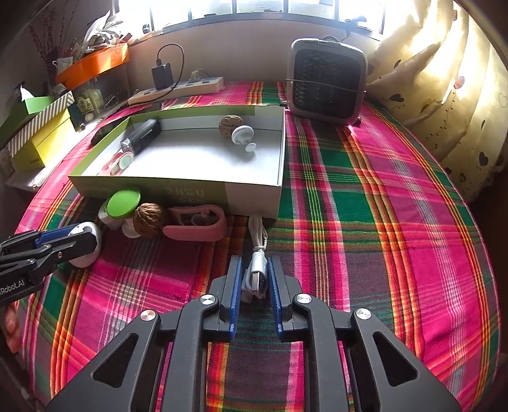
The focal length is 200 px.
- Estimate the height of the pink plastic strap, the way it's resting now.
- around 1.7cm
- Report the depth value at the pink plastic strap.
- around 13.0cm
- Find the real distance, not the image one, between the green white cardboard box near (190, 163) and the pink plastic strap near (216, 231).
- around 10.4cm
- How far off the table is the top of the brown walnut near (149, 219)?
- around 3.0cm
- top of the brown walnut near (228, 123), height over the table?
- around 3.1cm
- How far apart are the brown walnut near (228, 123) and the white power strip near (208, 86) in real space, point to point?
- around 24.9cm
